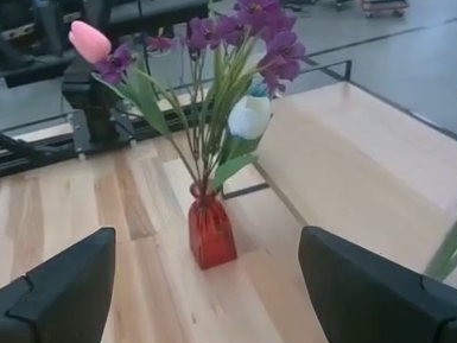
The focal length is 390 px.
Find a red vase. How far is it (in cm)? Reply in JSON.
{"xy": [211, 237], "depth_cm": 48.6}
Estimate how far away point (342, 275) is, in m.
0.084
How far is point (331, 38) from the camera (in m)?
3.479
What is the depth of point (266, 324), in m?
0.425
